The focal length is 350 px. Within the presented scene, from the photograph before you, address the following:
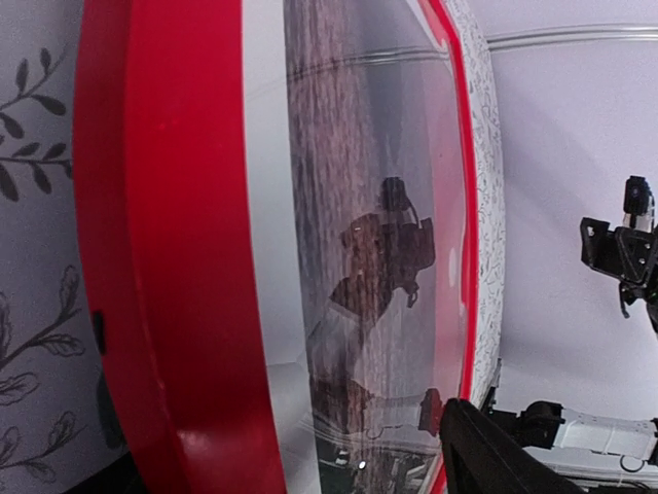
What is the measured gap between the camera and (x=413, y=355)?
0.20 meters

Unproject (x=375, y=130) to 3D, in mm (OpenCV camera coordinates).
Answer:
(24, -53, 160)

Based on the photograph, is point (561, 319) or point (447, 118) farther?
point (561, 319)

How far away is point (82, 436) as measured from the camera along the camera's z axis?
2.58 inches

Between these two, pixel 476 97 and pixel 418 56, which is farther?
pixel 476 97

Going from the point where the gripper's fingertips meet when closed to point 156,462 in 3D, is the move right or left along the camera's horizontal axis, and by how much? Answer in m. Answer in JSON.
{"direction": "left", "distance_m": 0.036}

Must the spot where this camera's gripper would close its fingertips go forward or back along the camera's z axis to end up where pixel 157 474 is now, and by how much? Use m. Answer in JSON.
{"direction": "back", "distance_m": 0.037}

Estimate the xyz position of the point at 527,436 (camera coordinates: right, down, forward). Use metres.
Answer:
(0.342, 0.329, 0.463)

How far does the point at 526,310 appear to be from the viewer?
2.197ft

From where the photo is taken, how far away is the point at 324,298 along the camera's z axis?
0.12 m

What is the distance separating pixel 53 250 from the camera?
6.4cm

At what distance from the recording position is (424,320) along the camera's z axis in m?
0.21

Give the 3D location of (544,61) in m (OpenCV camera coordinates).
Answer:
(0.487, -0.403, 0.605)

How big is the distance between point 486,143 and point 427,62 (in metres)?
0.30

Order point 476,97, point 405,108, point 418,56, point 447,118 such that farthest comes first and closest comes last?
point 476,97
point 447,118
point 418,56
point 405,108

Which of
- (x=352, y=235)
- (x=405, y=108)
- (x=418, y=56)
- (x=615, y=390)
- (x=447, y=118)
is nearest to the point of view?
(x=352, y=235)

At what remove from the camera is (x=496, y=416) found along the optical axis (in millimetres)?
530

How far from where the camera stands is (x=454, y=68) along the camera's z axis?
30.9 centimetres

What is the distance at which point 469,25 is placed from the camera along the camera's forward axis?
1.502 ft

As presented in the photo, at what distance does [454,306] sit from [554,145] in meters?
0.57

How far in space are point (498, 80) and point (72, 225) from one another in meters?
0.84

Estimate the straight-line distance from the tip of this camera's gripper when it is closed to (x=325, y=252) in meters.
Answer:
0.06

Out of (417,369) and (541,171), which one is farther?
(541,171)

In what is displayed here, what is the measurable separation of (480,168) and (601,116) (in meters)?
0.42

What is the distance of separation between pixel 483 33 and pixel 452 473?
0.81 metres

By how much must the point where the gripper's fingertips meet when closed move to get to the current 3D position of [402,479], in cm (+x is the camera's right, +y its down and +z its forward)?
(5.1, 10.5, 9.9)

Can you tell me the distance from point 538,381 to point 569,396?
9.0 centimetres
